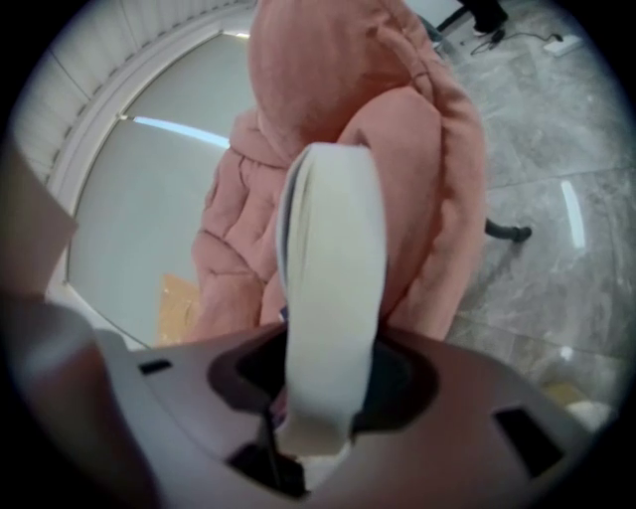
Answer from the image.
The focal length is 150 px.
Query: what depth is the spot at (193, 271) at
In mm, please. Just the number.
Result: 807
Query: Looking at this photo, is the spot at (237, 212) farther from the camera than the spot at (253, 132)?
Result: Yes
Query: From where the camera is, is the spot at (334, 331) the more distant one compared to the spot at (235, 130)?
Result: No
